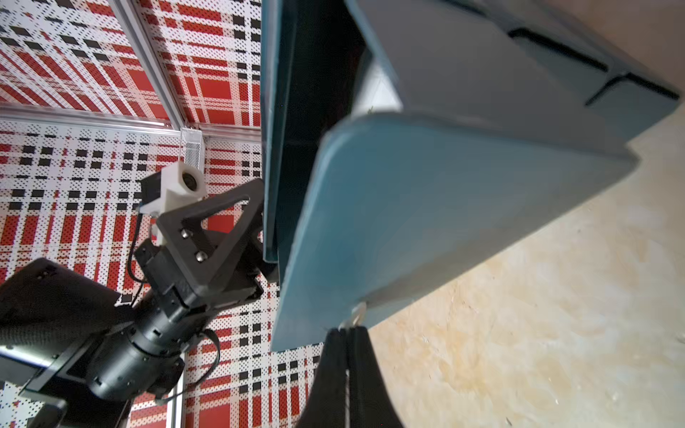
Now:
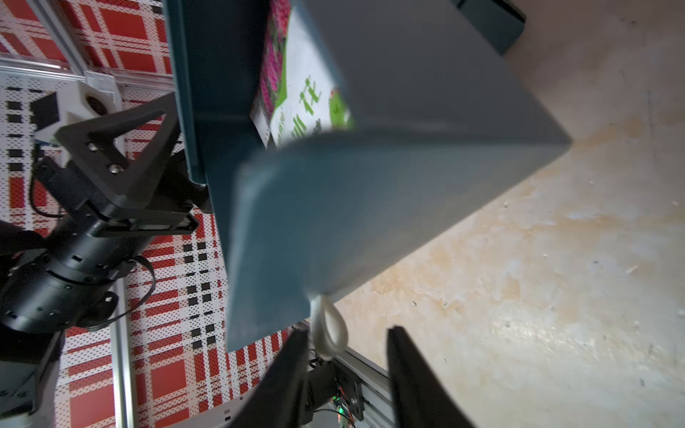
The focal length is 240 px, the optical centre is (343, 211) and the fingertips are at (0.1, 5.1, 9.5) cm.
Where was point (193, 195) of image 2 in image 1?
[262, 266]
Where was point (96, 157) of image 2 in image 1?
[186, 244]
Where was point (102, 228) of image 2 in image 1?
[182, 315]
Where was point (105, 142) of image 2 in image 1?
[194, 228]
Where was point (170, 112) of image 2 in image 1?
[253, 196]
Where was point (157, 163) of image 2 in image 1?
[237, 248]
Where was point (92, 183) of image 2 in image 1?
[180, 270]
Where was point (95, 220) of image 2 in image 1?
[177, 306]
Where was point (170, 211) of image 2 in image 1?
[241, 289]
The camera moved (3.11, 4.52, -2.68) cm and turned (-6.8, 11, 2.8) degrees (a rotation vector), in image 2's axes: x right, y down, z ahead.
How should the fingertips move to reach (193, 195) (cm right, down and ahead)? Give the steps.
Match in image 1: (262, 266)
Lens distortion: small, but non-square pixels can throw off triangulation
Estimated depth ≈ 24.4 cm
Right of the camera ≈ -15.4 cm
Down from the camera ≈ -1.4 cm
From the fingertips = (right, down, depth) - fingertips = (-15.4, -1.4, 24.4) - (0.1, 5.1, 9.5) = (-15.5, -6.5, 14.9) cm
Between the fingers? no
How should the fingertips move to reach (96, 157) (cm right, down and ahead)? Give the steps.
Match in image 1: (186, 244)
Lens distortion: small, but non-square pixels can throw off triangulation
Estimated depth ≈ 16.1 cm
Right of the camera ≈ -16.7 cm
Down from the camera ≈ -3.3 cm
From the fingertips = (right, down, depth) - fingertips = (-16.7, -3.3, 16.1) - (0.1, 5.1, 9.5) = (-16.8, -8.4, 6.6) cm
Between the fingers? no
